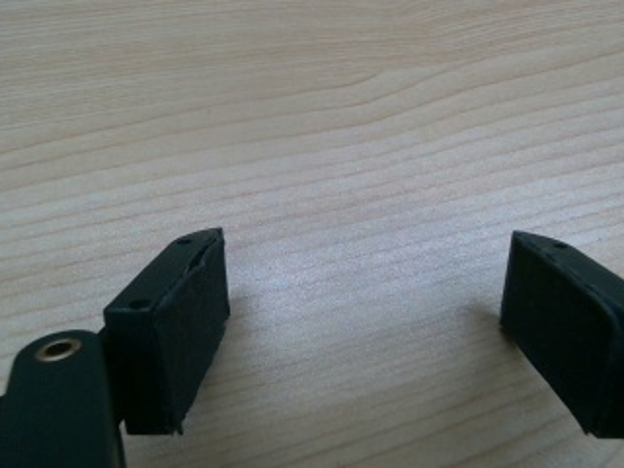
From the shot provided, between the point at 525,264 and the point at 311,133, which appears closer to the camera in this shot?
the point at 525,264

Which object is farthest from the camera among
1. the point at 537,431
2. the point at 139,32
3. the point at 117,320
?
the point at 139,32

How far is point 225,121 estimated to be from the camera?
5.48 inches

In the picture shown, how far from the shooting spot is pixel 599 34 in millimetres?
162

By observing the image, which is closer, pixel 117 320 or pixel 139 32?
pixel 117 320

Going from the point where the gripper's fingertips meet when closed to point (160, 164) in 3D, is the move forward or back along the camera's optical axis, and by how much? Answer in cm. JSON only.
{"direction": "forward", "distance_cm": 1.8}

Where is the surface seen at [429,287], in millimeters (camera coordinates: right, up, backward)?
(31, -14, -110)

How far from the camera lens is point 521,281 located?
0.082 m

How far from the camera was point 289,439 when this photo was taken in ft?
0.305

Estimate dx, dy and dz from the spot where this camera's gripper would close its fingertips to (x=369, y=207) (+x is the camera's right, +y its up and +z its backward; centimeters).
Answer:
(0.3, 1.5, -0.9)

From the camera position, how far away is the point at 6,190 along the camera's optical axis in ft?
0.417

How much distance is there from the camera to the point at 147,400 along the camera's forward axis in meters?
0.067

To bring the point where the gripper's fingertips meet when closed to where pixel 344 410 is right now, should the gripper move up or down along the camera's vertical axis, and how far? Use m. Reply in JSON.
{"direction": "down", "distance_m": 0.033}

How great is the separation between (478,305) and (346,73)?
0.303 ft

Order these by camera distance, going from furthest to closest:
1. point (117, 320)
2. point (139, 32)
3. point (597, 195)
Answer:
1. point (139, 32)
2. point (597, 195)
3. point (117, 320)

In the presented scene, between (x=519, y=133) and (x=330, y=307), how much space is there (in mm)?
86

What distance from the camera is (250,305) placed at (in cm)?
10.9

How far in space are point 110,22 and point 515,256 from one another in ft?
0.553

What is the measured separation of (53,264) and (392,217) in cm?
9.3

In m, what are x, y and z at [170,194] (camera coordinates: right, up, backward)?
(-0.041, 0.012, -0.126)

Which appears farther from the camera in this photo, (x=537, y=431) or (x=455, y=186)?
(x=455, y=186)

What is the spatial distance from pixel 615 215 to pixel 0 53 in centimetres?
21.4

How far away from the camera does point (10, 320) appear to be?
107 mm

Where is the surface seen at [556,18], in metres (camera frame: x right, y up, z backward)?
(0.099, 0.087, -0.166)

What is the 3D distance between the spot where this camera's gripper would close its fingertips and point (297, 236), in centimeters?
1.9

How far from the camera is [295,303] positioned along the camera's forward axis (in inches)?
4.27

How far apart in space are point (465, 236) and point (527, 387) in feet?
0.135
